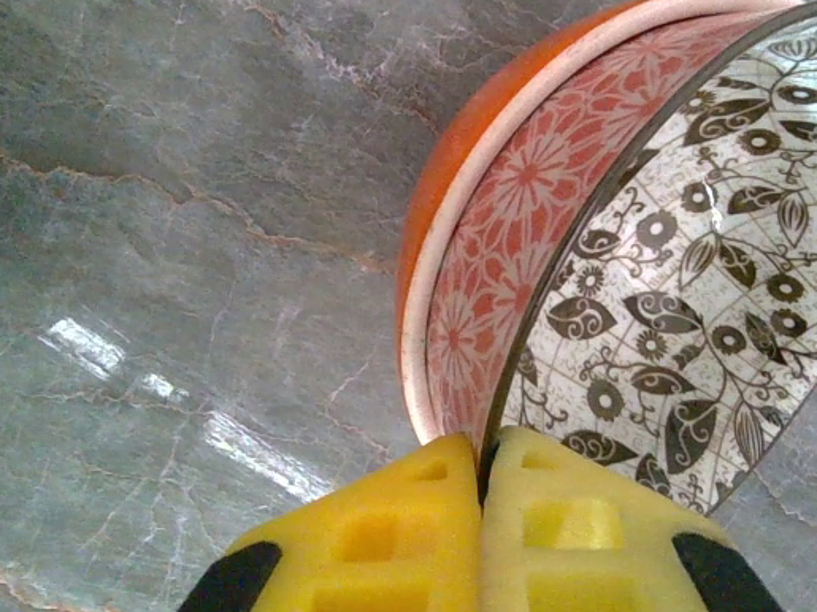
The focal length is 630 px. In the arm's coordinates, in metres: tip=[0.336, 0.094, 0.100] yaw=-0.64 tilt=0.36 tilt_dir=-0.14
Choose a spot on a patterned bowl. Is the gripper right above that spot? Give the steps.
Patterned bowl: at (484, 126)
Going straight down, the gripper lands at: (395, 277)
Error right in the picture: about 0.004 m
Error up in the picture: about 0.049 m
Picture right, in the arm's axes = (cos(yaw), sin(yaw)) = (cos(-0.64), sin(-0.64)) = (0.802, -0.597)
Picture up, in the arm's axes = (-sin(yaw), cos(yaw)) = (0.597, 0.802)
Move = error right * picture right + error up * picture up = 0.004 * (0.802, -0.597) + 0.049 * (0.597, 0.802) = (0.032, 0.037) m
New position = tip + move = (0.336, 0.094) + (0.032, 0.037) = (0.368, 0.131) m
Length of the move = sqrt(0.032^2 + 0.037^2) = 0.049 m
Lined up (within 0.02 m)? 0.049 >= 0.02, so no
